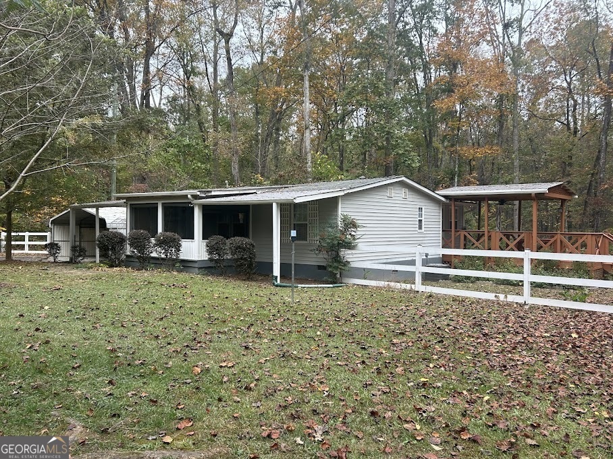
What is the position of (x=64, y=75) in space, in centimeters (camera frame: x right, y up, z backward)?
(-657, 420, -1191)

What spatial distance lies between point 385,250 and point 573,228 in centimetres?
1827

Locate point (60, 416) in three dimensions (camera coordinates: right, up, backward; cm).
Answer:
(-215, -164, -383)

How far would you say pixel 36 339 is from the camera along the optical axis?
581cm

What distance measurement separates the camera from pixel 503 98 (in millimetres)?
25609

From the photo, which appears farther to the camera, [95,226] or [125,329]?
[95,226]

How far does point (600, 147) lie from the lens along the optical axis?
23.2 metres

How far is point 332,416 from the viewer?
3939 mm

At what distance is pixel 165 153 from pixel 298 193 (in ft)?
50.2

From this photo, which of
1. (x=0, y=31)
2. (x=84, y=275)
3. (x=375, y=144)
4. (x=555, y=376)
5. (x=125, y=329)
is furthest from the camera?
(x=375, y=144)

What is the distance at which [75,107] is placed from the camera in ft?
32.6

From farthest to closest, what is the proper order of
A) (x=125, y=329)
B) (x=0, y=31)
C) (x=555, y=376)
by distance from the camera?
(x=0, y=31) > (x=125, y=329) > (x=555, y=376)

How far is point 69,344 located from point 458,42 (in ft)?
89.0

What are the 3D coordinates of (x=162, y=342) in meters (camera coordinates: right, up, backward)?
(-1.94, -1.52, -5.89)

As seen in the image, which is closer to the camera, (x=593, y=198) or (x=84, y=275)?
(x=84, y=275)

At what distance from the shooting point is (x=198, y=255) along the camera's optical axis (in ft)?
47.9

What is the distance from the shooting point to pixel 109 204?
18.1m

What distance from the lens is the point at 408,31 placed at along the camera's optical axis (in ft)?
92.9

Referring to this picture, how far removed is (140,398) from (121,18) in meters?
23.7

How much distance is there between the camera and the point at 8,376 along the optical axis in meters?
4.61

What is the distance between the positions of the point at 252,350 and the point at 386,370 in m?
1.76

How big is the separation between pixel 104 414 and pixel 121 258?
45.4 feet

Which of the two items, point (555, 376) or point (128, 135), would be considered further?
point (128, 135)
